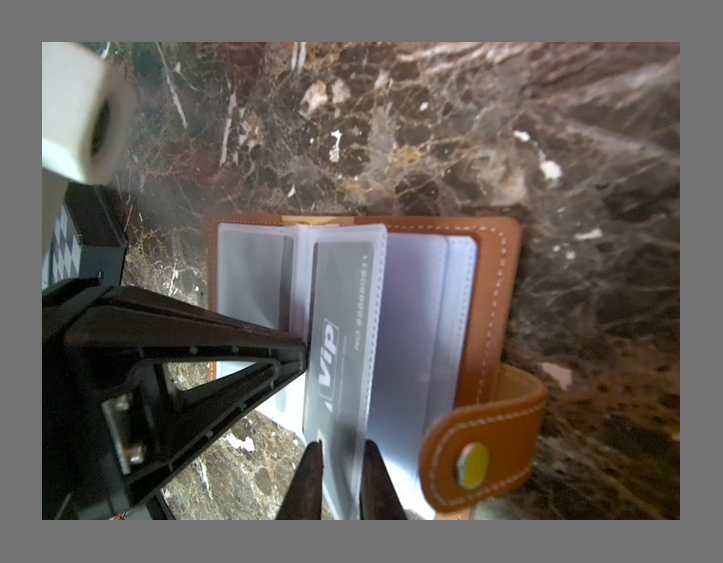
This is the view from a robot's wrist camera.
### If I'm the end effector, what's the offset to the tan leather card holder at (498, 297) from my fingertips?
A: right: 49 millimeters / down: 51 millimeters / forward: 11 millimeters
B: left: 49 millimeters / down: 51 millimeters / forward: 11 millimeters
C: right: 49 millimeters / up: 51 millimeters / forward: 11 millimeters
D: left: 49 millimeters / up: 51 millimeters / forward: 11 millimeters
C

